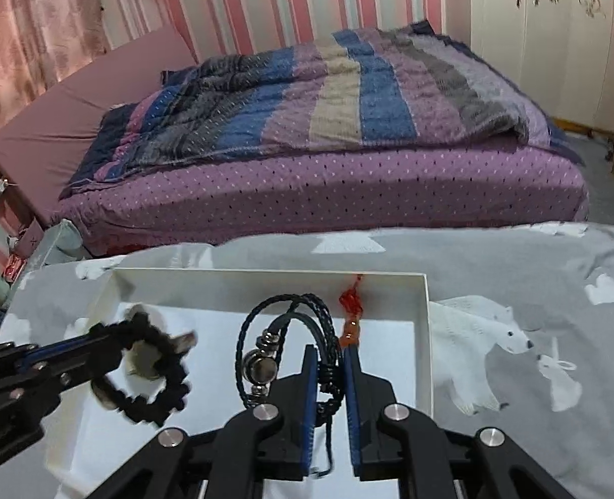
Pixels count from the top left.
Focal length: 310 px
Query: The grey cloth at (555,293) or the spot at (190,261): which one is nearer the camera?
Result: the grey cloth at (555,293)
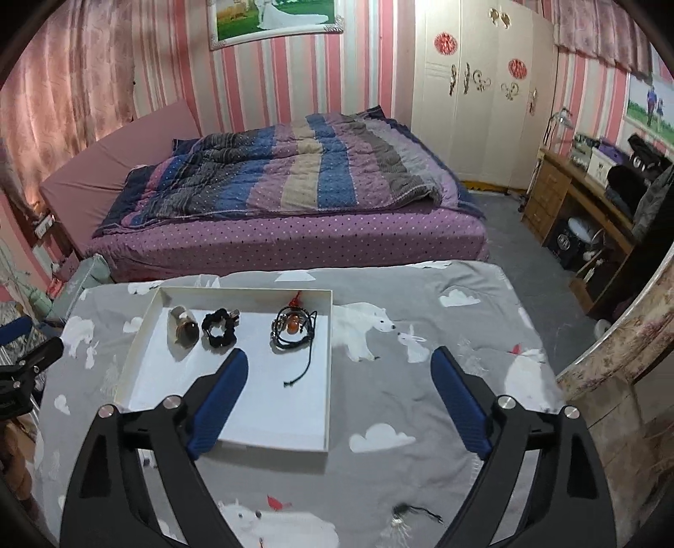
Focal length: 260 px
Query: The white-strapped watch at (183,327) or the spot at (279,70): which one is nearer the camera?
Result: the white-strapped watch at (183,327)
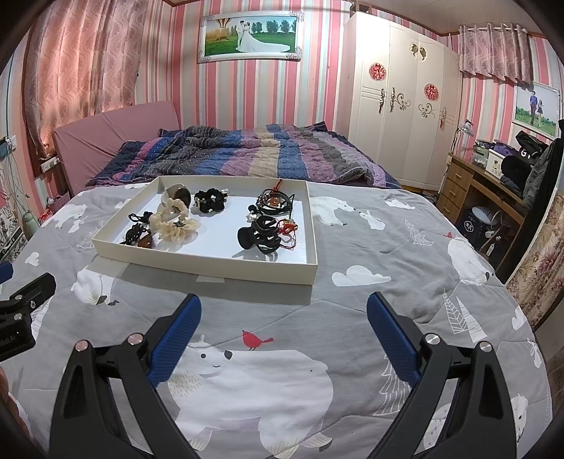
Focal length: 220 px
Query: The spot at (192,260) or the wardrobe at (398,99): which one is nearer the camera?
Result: the spot at (192,260)
